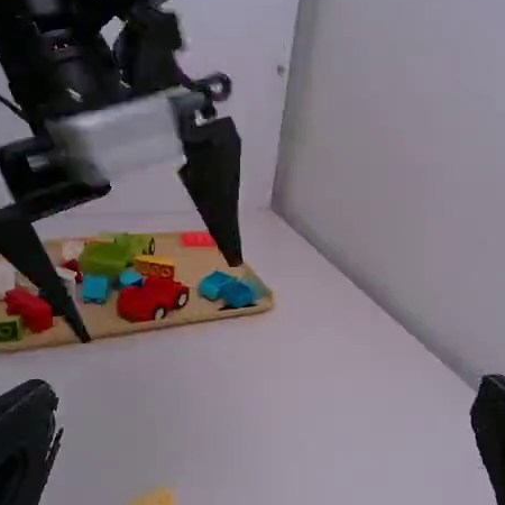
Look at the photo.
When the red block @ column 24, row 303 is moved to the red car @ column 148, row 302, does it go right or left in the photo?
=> right
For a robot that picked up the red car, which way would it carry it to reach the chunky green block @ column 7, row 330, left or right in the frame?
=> left
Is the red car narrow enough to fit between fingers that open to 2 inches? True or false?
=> false
